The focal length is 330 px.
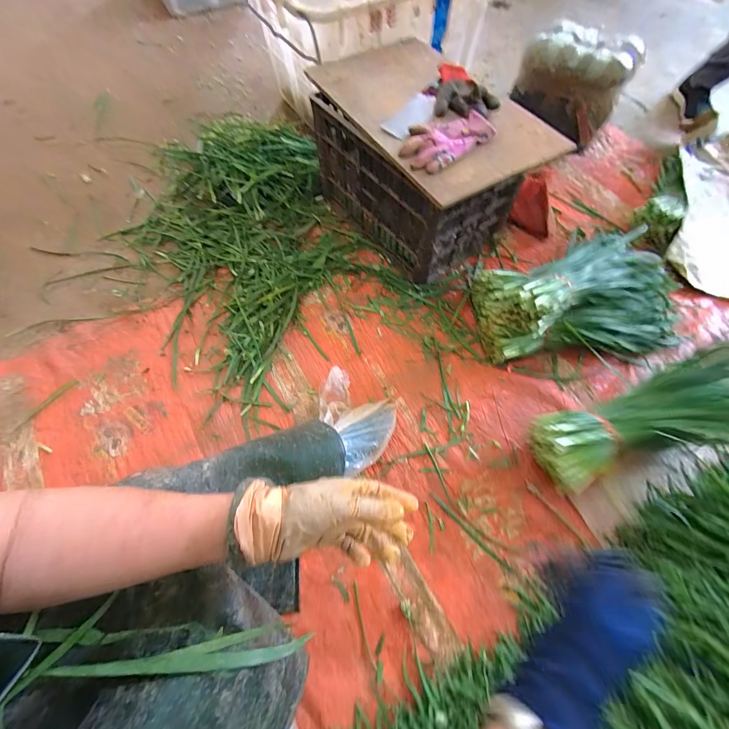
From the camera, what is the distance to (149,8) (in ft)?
5.715

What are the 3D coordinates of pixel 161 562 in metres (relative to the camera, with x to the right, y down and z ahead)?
(-0.160, 0.156, 0.259)

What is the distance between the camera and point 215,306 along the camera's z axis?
856 millimetres

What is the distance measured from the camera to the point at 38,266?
0.930 meters

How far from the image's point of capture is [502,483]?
67.7 centimetres

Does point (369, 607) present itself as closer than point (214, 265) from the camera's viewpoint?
Yes

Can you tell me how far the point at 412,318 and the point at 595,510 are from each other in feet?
1.817

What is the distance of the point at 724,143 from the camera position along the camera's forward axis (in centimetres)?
112.3

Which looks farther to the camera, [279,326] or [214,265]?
[214,265]

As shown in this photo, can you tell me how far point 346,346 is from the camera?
0.820m

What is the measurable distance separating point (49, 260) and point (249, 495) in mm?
1129

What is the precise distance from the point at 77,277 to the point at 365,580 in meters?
1.058

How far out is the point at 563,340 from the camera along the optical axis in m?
0.749

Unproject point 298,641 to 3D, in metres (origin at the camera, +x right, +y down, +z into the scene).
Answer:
(-0.069, 0.288, 0.342)

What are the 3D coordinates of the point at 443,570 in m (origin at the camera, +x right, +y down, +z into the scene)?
(0.147, 0.381, 0.608)

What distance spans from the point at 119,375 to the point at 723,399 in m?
1.241

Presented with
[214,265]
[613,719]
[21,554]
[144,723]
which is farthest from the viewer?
[214,265]

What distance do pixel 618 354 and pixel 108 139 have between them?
1.749m

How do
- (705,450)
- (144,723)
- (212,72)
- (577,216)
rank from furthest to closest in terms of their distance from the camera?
(212,72) → (577,216) → (705,450) → (144,723)

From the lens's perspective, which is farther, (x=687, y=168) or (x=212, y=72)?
(x=212, y=72)

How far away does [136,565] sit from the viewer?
0.254 m

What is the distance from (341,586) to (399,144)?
87.9 centimetres

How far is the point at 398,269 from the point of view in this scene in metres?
0.892
